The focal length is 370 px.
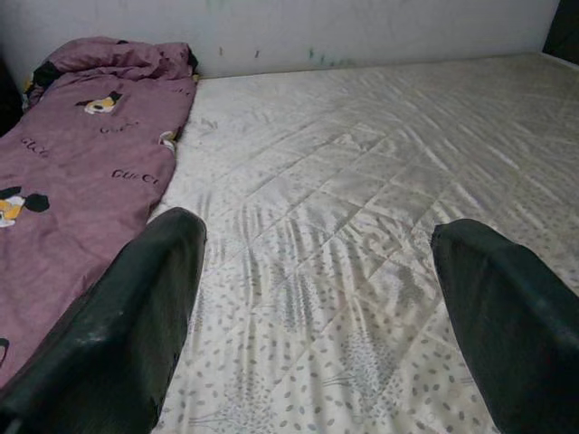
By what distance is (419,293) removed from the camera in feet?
1.642

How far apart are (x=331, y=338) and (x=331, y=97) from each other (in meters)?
0.801

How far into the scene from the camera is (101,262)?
532mm

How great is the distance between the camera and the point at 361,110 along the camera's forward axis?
3.256 feet

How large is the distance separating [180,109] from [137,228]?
0.481 m

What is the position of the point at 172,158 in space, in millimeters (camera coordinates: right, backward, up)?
(-257, -805, 123)

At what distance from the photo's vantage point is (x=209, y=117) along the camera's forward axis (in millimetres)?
999

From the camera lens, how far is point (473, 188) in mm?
690

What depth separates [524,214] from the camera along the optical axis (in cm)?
62.4

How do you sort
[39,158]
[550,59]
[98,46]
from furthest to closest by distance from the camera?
[550,59]
[98,46]
[39,158]

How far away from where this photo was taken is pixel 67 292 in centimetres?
48.5

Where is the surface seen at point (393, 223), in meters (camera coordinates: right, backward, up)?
(0.171, -0.617, -0.014)

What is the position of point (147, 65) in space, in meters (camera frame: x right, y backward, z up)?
(-0.438, -1.134, 0.461)

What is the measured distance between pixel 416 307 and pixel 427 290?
0.116ft

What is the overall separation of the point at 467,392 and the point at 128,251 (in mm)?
428

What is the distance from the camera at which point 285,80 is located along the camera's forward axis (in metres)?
1.209

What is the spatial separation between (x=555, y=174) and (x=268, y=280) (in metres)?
0.609

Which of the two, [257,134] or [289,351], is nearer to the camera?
[289,351]

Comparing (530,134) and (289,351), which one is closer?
(289,351)

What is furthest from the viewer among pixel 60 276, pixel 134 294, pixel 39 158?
pixel 39 158

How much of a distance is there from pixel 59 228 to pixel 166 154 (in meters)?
0.271

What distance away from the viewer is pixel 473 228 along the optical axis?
9.1cm

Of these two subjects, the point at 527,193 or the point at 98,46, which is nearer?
the point at 527,193
